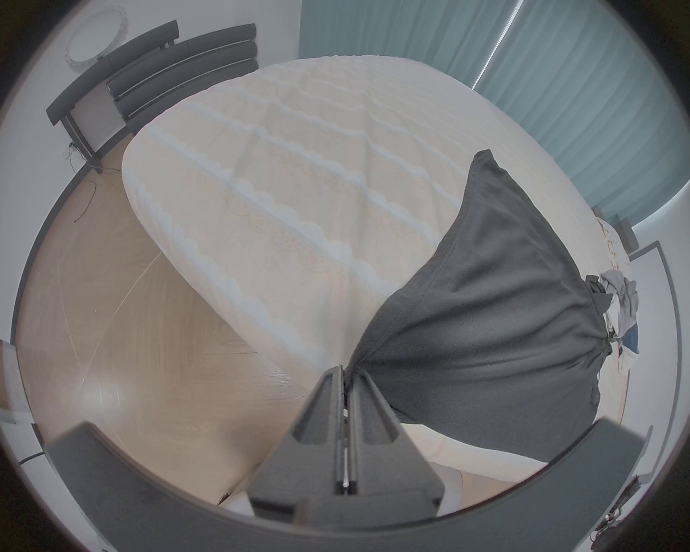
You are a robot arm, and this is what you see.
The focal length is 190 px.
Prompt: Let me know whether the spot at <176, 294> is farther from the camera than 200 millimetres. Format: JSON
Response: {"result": true}

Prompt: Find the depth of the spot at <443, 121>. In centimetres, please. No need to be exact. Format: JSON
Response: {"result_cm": 28}

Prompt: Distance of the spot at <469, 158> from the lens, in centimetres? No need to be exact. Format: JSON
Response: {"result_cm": 25}

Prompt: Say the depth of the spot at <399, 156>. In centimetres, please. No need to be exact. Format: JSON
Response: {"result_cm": 20}

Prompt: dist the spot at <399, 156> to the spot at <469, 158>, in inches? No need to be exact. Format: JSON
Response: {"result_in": 6}

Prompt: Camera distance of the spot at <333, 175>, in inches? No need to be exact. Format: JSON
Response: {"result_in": 7}

